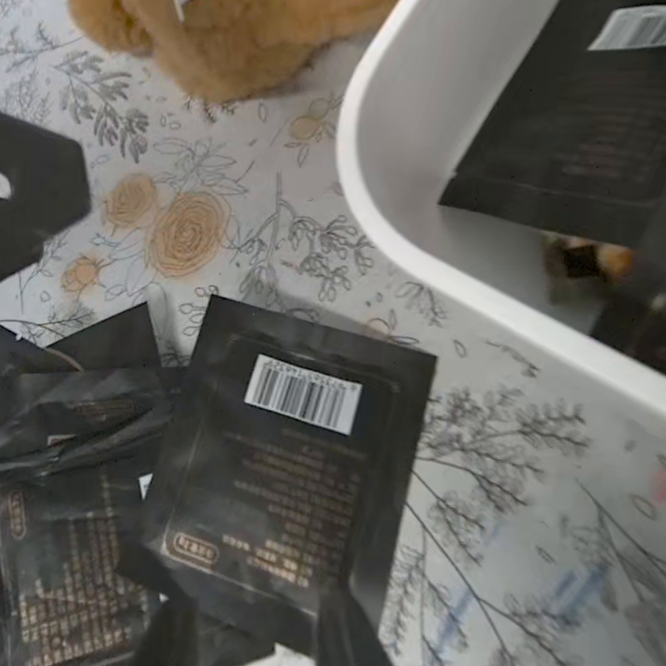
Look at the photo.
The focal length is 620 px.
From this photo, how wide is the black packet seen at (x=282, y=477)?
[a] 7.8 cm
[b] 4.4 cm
a
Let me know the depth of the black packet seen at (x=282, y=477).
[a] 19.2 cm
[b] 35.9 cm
a
